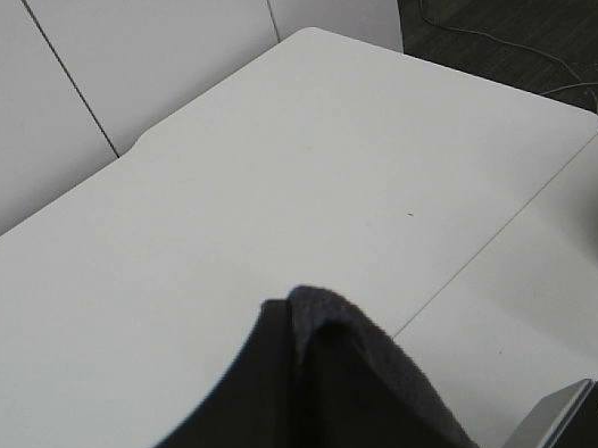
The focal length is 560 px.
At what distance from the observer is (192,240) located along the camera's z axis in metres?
0.751

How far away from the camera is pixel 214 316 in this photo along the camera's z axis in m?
0.654

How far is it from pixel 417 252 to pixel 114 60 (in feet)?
1.985

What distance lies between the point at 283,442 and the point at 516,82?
2.163 m

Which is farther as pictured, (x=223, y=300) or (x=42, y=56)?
(x=42, y=56)

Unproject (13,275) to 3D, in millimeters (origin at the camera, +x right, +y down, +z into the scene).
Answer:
(-401, 72, 795)

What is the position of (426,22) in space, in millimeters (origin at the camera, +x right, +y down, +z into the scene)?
(566, -894, 2455)

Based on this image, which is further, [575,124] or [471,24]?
[471,24]

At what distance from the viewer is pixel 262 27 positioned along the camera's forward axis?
110.4 cm

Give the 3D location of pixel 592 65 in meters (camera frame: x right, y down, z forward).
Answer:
(1.030, -0.557, 1.969)

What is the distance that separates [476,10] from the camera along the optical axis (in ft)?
7.908

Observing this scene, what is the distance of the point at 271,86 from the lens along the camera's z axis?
0.971m

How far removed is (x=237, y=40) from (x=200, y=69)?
0.098 m

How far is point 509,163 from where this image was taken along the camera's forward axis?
27.66 inches

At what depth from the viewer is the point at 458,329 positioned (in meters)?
0.567

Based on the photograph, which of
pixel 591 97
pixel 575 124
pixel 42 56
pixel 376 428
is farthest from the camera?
pixel 591 97

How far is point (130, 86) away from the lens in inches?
37.81

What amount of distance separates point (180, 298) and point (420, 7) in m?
2.274

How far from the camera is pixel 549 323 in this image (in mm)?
548

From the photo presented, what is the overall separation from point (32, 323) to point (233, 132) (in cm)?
40.2

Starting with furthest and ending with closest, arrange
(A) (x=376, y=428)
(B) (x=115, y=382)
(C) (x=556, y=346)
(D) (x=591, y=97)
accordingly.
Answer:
(D) (x=591, y=97) > (B) (x=115, y=382) > (C) (x=556, y=346) > (A) (x=376, y=428)

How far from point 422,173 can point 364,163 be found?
84mm

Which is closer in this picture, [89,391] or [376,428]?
[376,428]
